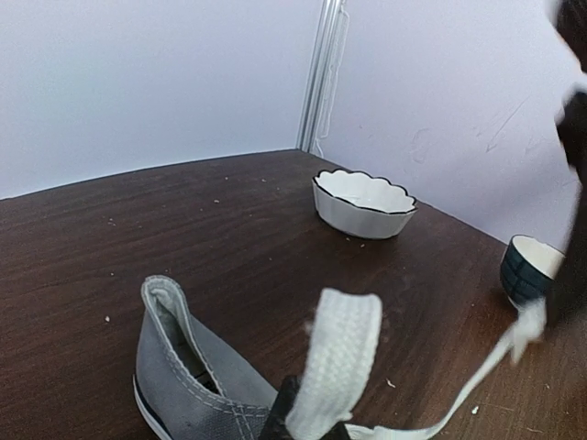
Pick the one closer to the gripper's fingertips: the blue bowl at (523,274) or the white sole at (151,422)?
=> white sole
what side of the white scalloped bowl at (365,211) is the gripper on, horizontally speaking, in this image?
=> left
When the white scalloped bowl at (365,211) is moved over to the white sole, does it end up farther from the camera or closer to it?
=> closer
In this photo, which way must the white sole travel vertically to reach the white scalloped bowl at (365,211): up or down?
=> up
